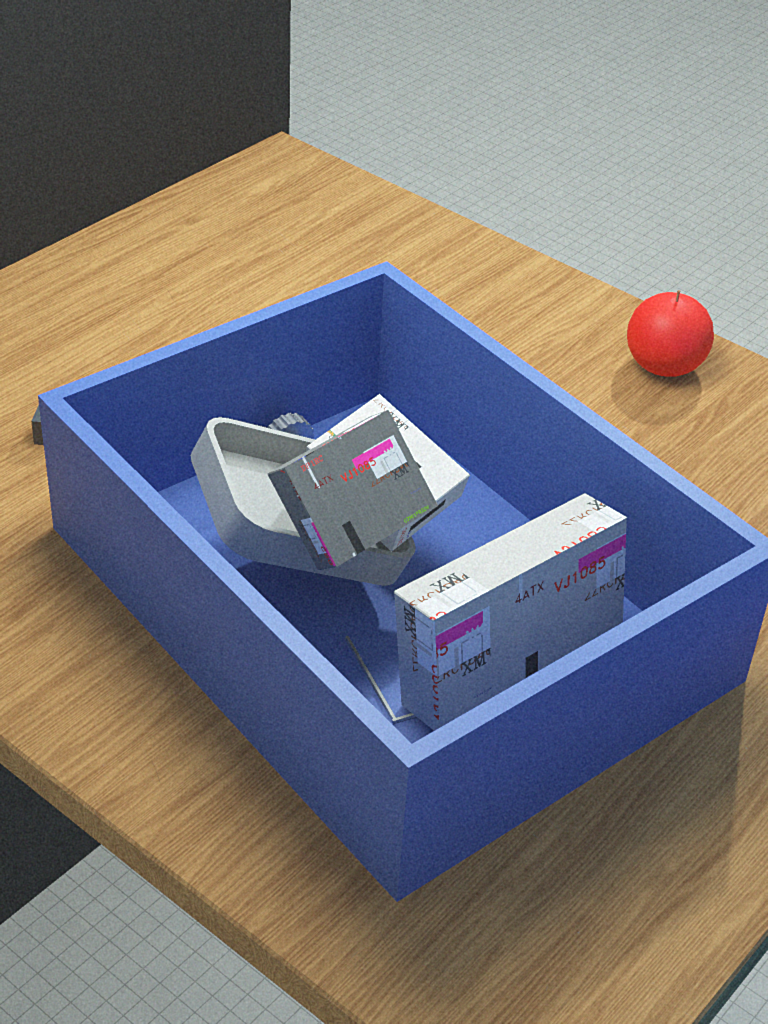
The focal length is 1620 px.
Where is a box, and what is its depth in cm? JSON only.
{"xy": [353, 490], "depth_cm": 102.3}
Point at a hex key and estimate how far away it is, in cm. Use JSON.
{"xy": [376, 687], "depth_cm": 106.1}
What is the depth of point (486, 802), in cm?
94.5
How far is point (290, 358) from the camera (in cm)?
121.5
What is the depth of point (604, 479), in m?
1.109
